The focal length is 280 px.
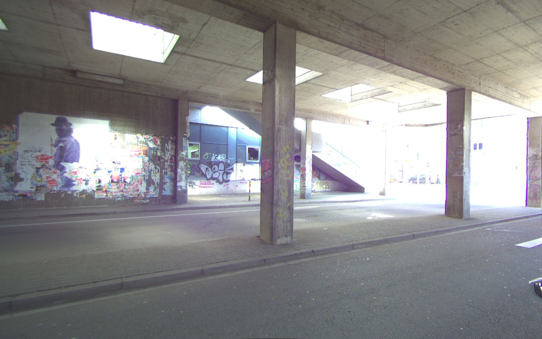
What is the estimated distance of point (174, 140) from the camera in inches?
479

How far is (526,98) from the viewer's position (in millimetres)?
11847

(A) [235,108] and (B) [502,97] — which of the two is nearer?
(B) [502,97]

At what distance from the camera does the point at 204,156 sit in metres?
16.6

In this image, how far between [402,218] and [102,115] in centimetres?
1137

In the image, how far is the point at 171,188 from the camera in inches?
484

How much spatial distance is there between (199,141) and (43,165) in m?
7.71

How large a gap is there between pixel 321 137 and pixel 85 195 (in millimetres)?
15673

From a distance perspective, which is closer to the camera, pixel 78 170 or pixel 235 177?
pixel 78 170

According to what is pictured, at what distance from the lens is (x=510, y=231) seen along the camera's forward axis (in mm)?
7175

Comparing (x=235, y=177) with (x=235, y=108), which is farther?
(x=235, y=177)

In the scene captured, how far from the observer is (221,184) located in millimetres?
17162

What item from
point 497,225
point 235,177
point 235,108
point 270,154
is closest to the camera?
point 270,154

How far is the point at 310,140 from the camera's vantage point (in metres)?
16.8

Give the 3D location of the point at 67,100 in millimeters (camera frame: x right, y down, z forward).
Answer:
(-7631, -2527, 10316)

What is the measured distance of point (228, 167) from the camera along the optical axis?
1740 centimetres

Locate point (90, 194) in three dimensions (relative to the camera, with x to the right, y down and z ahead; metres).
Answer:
(-7.02, 0.83, 10.70)

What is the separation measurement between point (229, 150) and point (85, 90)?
825 centimetres

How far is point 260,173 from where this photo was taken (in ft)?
18.0

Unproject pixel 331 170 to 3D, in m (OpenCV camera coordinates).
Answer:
(4.32, -0.09, 20.67)

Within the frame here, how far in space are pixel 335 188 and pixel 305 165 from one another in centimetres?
661

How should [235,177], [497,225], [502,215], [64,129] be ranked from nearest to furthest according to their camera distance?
[497,225] → [502,215] → [64,129] → [235,177]

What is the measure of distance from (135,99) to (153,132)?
142 centimetres
